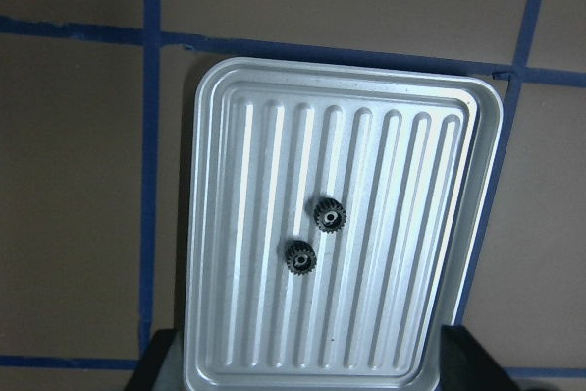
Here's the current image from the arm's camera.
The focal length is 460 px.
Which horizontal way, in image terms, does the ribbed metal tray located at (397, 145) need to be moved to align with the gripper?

Left.

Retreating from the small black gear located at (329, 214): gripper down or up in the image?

Down.

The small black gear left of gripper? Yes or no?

No.

